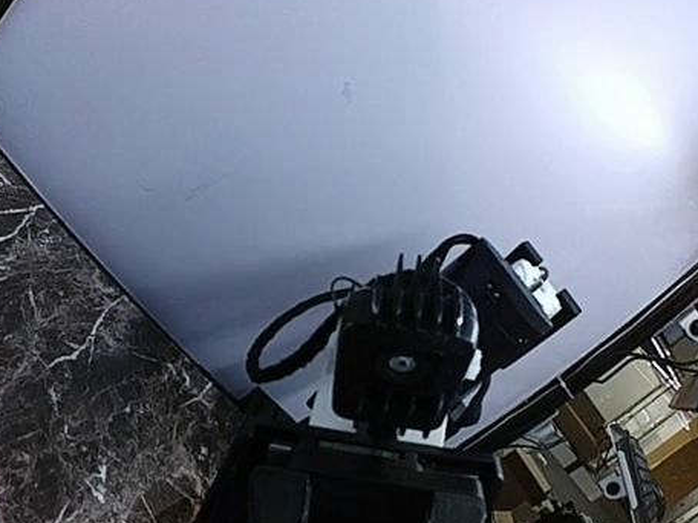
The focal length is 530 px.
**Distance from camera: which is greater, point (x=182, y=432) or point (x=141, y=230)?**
point (x=141, y=230)

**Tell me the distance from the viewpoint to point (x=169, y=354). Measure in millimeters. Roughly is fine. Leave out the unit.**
657

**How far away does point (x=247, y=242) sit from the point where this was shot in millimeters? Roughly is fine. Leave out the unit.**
709

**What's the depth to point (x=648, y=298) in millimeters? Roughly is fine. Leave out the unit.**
676

